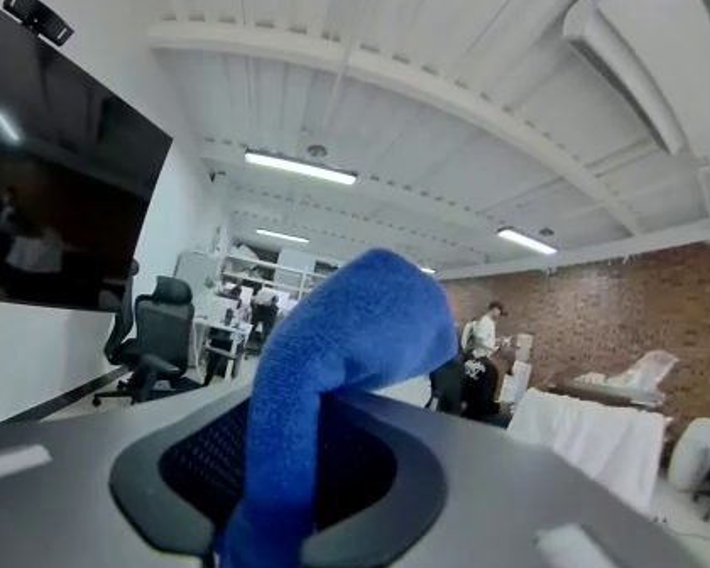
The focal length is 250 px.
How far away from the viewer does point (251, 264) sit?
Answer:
14.0 ft
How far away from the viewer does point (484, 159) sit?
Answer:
7.9 ft
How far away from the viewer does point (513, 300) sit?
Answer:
14.6 ft
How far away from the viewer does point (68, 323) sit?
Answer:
3.3 ft
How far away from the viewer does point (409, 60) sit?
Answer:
4.7 ft
